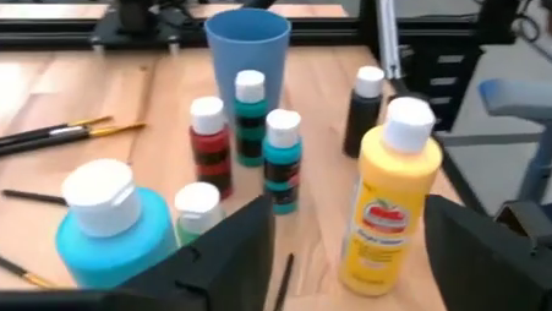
- For this image, determine the depth of the large light-blue bottle at (105,227). No need to be exact. Tell me briefly.
- Looks like 18 cm.
- In this picture, how far from the camera is the yellow bottle at (392,214)? No need to be exact. Answer in a sentence.
- I'd estimate 24 cm.
- What's the camera-distance offset of the surface at (162,23) beyond the surface at (231,262)? No need to be exact. Answer in a sentence.
- The gap is 55 cm.
- Straight-line distance, the large light-blue bottle at (105,227) to the yellow bottle at (392,214)? No need to be exact. Tell me briefly.
- 16 cm or so.
- What is the distance between the camera and the surface at (28,238)? No need to be exact. Tell me briefly.
- 36 cm.
- Find the depth of the surface at (121,179). No need to be exact. Tell me briefly.
- 18 cm.
- Say how far the surface at (121,179) is from the surface at (92,269). No need to be exact. Tell me briefly.
- 4 cm
